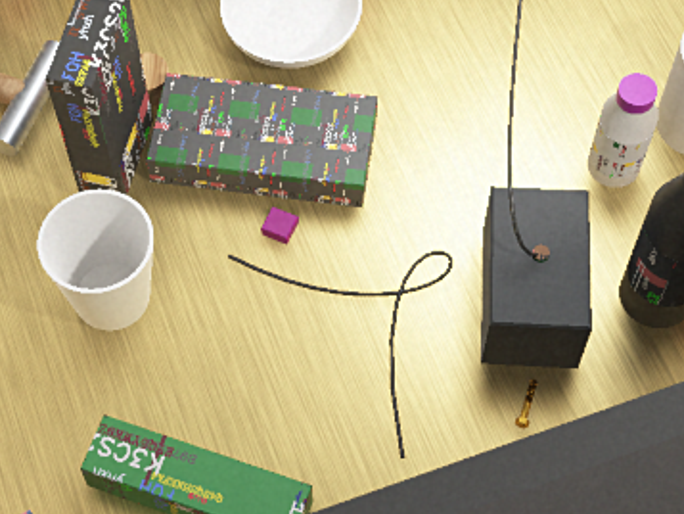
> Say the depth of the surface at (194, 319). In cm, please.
125 centimetres.
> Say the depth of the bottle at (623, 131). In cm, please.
124 centimetres.
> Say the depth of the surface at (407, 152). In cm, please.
133 centimetres.
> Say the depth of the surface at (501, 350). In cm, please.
121 centimetres.
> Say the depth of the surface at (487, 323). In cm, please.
119 centimetres.
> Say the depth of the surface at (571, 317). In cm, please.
117 centimetres.
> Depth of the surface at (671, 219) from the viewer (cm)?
I'd estimate 112 centimetres.
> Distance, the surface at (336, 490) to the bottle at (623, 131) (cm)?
Around 37 centimetres.
